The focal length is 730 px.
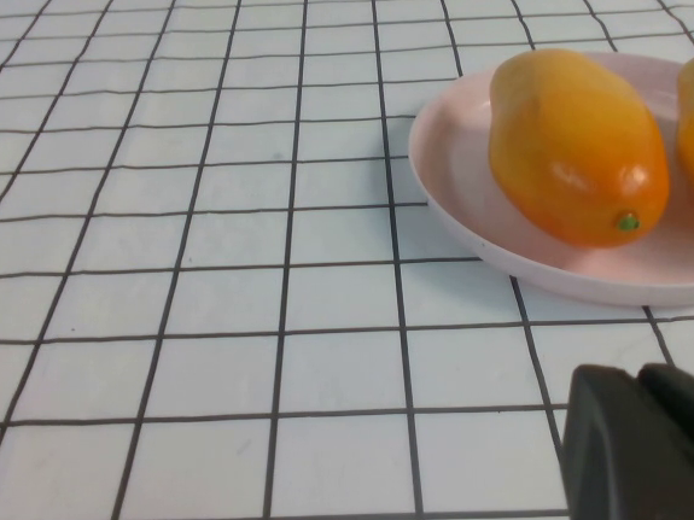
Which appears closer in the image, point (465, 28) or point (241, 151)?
point (241, 151)

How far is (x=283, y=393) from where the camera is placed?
271 millimetres

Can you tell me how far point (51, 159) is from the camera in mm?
396

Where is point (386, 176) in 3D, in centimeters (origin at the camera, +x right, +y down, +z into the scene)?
(2.0, -4.2, 37.1)

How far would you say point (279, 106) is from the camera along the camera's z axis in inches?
16.87

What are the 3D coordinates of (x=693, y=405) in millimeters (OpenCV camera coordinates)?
(44, 19, 94)

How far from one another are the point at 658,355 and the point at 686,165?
0.09 metres

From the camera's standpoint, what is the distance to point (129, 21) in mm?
527

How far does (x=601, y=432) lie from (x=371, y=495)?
163mm

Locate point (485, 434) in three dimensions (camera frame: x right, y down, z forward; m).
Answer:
(0.048, 0.061, 0.254)

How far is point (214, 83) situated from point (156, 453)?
0.27 meters

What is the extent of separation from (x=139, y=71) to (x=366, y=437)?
311 mm

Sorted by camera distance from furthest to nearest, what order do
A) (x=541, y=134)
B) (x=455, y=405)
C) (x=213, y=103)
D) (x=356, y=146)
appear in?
(x=213, y=103)
(x=356, y=146)
(x=541, y=134)
(x=455, y=405)

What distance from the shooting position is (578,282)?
28.2 centimetres

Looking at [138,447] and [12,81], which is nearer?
[138,447]

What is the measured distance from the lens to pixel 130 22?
1.722 ft

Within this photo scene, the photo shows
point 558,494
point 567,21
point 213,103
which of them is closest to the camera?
point 558,494

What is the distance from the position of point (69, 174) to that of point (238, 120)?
0.315ft

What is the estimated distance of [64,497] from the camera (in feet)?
0.80

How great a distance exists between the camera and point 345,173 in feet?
1.23

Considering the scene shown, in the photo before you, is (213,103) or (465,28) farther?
(465,28)

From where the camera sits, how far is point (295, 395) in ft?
0.89

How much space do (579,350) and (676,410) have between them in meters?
0.19
